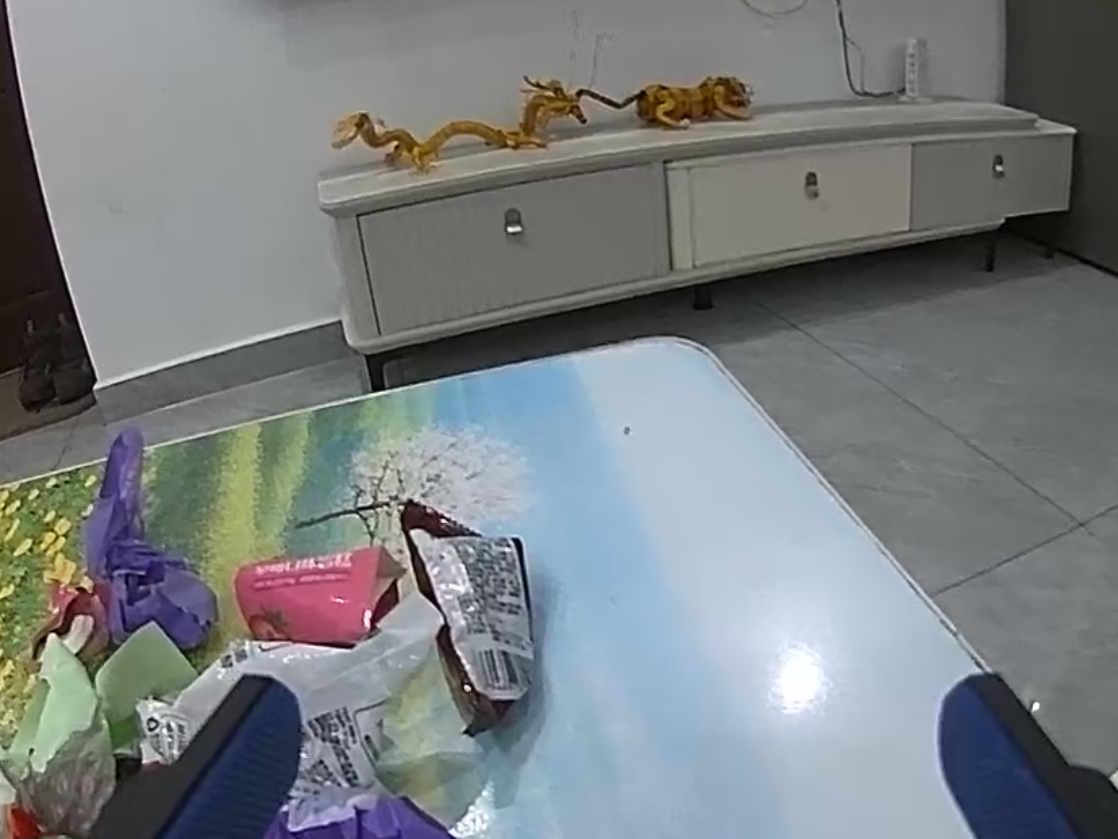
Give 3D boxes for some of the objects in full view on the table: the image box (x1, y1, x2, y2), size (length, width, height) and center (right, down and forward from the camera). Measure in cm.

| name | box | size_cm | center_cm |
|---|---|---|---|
| red snack wrapper | [400, 501, 536, 735] | [10.4, 4.3, 3.5] | [-2.9, 7.3, 30.8] |

